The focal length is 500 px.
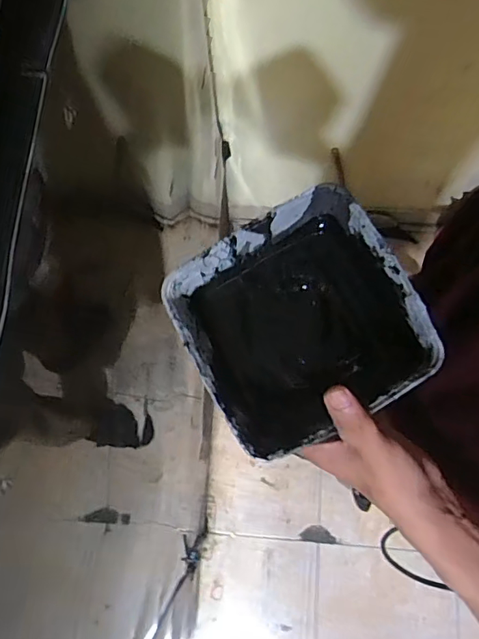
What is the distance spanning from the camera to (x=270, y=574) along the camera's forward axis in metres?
1.467

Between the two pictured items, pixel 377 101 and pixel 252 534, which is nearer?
pixel 377 101

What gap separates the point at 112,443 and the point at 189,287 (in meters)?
1.218

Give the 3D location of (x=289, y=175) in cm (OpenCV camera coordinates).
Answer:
(14.1, -40.9, 142.1)

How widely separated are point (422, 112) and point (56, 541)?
4.574 feet

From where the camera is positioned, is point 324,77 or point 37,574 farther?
point 37,574

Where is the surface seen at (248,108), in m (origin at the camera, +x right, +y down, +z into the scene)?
(0.022, -0.497, 1.180)

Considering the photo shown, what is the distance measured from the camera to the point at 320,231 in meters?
0.426

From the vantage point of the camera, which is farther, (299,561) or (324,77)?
(299,561)

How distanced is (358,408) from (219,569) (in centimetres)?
132.9

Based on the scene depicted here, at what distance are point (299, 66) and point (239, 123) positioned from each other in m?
0.226

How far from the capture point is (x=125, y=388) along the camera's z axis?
1.594m

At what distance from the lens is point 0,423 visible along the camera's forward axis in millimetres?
1374

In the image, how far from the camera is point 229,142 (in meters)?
1.308

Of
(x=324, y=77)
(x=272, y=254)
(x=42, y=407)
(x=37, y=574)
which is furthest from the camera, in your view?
(x=42, y=407)

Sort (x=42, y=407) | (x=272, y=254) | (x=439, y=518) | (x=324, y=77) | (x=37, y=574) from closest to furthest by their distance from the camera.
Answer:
(x=439, y=518), (x=272, y=254), (x=324, y=77), (x=37, y=574), (x=42, y=407)

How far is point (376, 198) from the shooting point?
150.2 centimetres

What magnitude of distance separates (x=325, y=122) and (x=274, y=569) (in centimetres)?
123.9

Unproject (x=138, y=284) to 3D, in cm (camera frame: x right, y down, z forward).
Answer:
(-32.2, -11.1, 160.6)

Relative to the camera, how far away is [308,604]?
1.445m

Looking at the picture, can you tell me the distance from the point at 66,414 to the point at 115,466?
0.214 m

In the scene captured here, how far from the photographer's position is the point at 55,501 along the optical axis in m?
1.338

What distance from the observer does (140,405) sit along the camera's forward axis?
1585mm
